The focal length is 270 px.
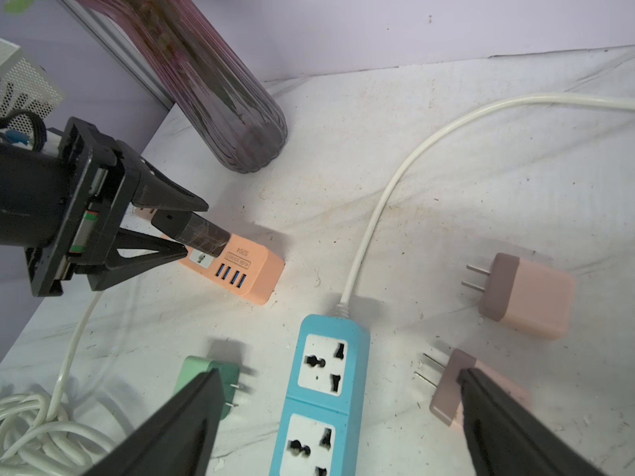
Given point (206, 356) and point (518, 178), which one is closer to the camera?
point (518, 178)

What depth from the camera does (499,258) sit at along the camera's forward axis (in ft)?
0.589

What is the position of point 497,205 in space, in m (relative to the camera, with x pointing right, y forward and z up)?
(0.156, 0.219, 0.026)

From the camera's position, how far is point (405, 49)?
31.3cm

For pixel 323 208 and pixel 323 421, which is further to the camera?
pixel 323 208

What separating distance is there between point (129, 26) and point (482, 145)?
1.094 ft

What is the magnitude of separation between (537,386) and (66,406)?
0.455 m

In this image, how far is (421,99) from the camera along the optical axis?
300mm

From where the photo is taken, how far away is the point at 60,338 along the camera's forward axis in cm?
37.4

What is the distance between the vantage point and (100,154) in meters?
0.170

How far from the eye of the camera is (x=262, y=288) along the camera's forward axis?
0.856 feet

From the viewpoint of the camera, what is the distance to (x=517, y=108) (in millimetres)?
248

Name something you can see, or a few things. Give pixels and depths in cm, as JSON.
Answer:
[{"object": "blue power strip", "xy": [330, 371], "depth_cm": 18.9}]

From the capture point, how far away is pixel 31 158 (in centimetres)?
16.6

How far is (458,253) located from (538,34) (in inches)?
9.01

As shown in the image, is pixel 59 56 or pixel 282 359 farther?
pixel 59 56

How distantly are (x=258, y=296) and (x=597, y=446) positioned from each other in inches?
9.98

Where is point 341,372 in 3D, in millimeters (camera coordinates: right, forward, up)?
(17, 186, -87)
